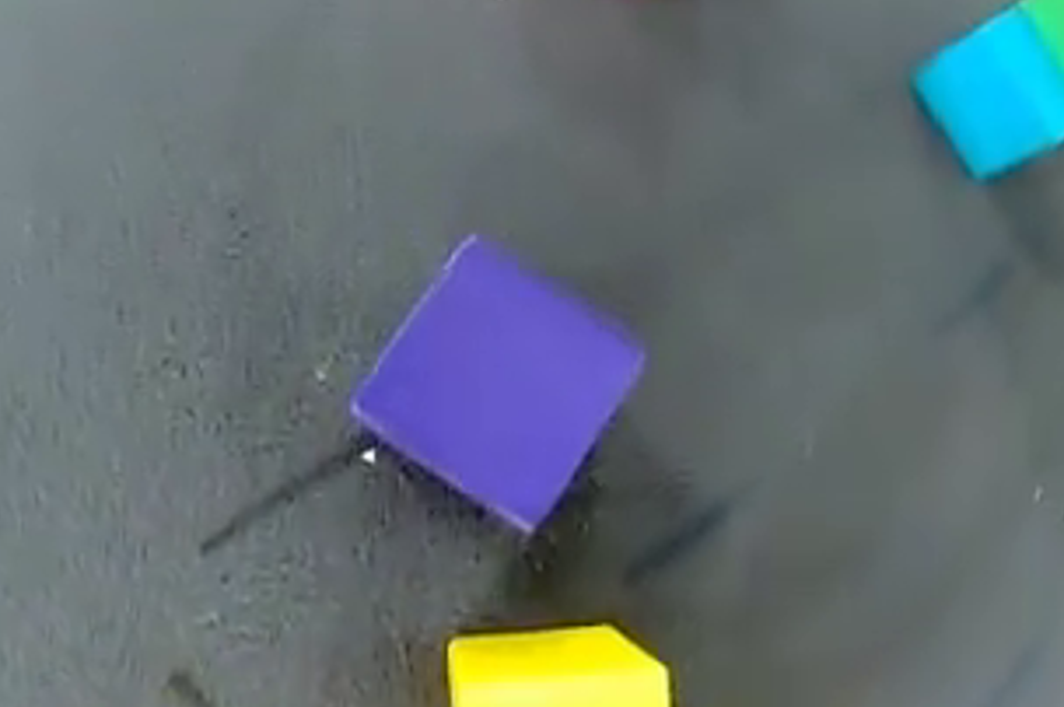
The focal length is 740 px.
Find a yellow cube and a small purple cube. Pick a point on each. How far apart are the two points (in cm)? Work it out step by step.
Yellow cube: at (565, 705), depth ~ 9.5 cm
Small purple cube: at (502, 372), depth ~ 9.6 cm
Offset across the image ~ 4.5 cm
Depth offset = 9.6 - 9.5 = 0.1 cm
Total distance = sqrt(offset across the image**2 + depth offset**2) = sqrt(4.5**2 + 0.1**2) = 4.5 cm
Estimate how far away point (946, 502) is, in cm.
13.4
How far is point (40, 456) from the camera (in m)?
0.12
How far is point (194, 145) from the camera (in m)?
0.12
